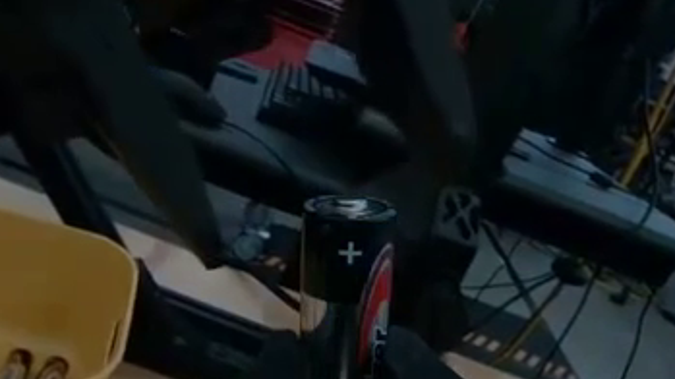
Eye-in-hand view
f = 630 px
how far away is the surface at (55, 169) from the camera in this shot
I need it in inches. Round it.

The depth is 14 in.

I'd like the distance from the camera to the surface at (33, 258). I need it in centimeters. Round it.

The camera is 37 cm from the surface at (33, 258).

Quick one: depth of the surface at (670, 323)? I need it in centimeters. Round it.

Depth: 404 cm.

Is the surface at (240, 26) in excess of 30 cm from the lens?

No.

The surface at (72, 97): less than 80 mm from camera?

No.

